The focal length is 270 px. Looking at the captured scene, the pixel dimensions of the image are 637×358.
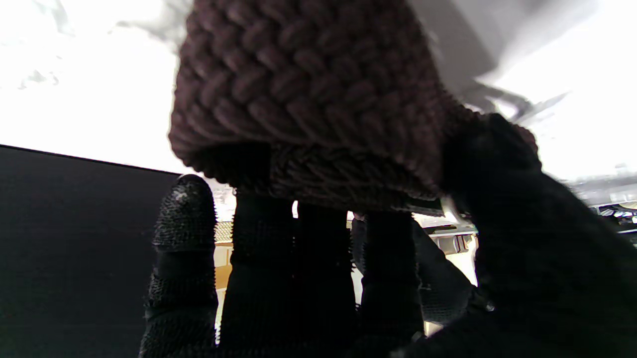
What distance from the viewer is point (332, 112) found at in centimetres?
5.0

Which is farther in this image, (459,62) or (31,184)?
(31,184)

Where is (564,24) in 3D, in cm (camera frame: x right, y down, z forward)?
(7.2, -4.5, 7.6)

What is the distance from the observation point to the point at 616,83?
109 mm

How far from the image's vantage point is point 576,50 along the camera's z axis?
0.288ft

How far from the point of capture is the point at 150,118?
11.0 cm

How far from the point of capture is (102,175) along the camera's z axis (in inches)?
5.80

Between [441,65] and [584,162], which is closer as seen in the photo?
[441,65]

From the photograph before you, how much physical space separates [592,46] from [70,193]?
0.224m

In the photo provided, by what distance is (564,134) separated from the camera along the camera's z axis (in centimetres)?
16.3

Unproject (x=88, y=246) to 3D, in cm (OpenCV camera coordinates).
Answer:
(-11.3, 3.3, 13.6)

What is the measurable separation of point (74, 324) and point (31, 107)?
0.101 metres

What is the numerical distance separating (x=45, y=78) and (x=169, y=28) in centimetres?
4.8

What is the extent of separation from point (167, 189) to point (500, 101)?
0.610ft

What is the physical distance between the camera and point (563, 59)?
9.1cm

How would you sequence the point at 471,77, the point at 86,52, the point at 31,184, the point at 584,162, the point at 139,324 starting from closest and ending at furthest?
the point at 86,52 → the point at 471,77 → the point at 31,184 → the point at 139,324 → the point at 584,162

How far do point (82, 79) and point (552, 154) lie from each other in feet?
0.913

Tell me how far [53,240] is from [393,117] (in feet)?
0.529

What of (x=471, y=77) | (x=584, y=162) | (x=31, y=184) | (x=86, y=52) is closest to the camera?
(x=86, y=52)

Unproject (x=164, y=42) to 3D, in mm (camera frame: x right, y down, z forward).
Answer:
(-40, -38, 73)

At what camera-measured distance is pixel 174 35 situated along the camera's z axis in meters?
0.071

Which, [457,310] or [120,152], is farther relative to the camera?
[457,310]

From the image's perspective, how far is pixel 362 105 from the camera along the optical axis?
51 millimetres
